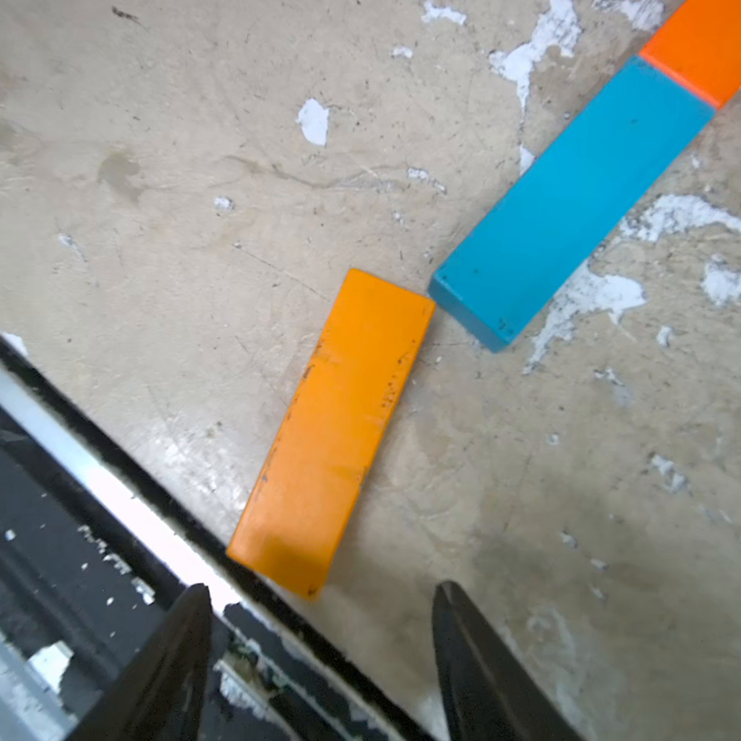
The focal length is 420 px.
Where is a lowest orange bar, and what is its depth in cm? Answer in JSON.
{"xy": [333, 428], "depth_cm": 12.0}
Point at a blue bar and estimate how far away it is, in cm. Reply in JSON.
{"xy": [571, 200], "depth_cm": 12.2}
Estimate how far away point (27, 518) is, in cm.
14.1
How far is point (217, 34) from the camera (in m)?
0.162
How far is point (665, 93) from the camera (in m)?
0.124
